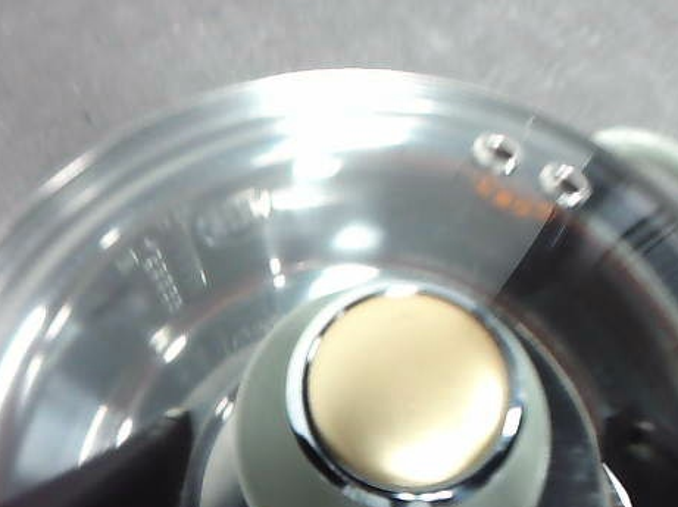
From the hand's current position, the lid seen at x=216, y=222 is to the left.
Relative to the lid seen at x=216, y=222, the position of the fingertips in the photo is lower.
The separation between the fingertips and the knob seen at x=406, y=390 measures 1.0 cm.
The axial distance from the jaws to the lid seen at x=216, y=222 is 9.3 cm.
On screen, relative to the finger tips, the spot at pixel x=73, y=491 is lower.
